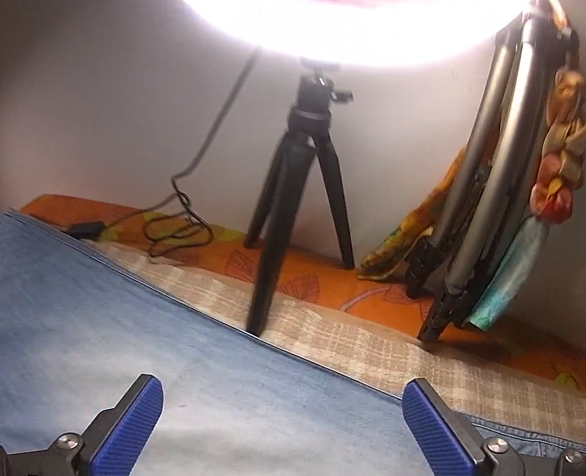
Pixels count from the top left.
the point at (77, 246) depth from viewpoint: 26.8 centimetres.
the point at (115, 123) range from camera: 34.6 centimetres.
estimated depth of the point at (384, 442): 14.7 centimetres.
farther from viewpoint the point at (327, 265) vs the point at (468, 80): The point at (327, 265).
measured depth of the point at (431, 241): 28.1 centimetres.
